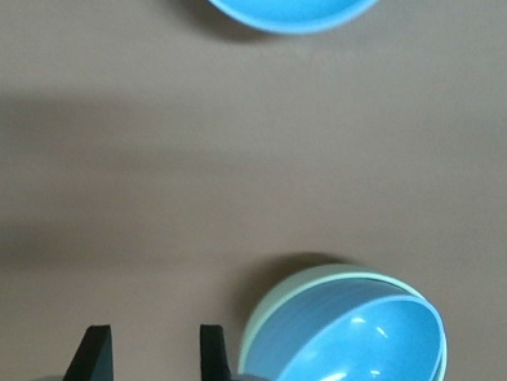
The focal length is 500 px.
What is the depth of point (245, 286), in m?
0.351
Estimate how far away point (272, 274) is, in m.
0.351
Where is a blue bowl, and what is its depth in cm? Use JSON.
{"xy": [357, 354], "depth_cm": 34.6}
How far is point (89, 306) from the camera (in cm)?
34.4
